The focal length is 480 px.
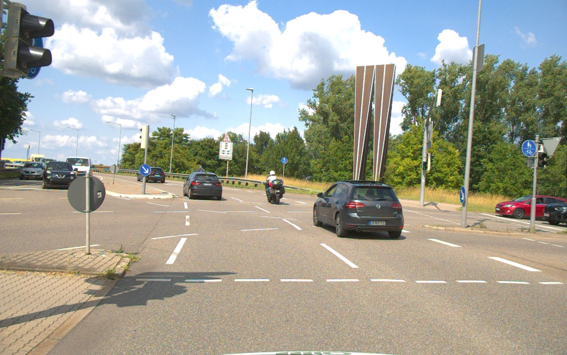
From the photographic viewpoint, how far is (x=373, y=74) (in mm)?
46522

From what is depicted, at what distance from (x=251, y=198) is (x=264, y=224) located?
44.4 ft

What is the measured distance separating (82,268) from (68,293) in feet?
4.24

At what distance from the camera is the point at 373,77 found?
153 feet

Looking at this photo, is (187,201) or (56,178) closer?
(187,201)

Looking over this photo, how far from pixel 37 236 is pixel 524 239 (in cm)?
1323

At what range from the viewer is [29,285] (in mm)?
6081

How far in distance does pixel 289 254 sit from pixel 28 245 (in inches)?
198

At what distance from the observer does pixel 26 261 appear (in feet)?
23.6

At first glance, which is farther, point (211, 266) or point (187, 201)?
point (187, 201)

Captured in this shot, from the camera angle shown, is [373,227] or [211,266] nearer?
[211,266]

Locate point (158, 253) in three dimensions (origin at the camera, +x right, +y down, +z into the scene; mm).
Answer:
(-2490, 1436, 9164)

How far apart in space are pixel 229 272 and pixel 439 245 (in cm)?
624

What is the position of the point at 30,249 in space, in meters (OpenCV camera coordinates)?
(-4.65, 1.29, 8.62)

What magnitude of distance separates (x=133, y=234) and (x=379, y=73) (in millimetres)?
38552

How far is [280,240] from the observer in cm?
1161

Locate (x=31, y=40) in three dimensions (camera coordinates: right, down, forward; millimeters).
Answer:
(-2542, -1267, 4723)

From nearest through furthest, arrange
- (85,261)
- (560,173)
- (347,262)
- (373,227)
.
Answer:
1. (85,261)
2. (347,262)
3. (373,227)
4. (560,173)

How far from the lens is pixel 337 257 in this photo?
371 inches

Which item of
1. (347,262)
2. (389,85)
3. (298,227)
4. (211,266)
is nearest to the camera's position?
(211,266)

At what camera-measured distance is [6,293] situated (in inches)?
220

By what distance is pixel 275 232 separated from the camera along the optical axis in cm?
1337

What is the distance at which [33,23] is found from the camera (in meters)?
4.13
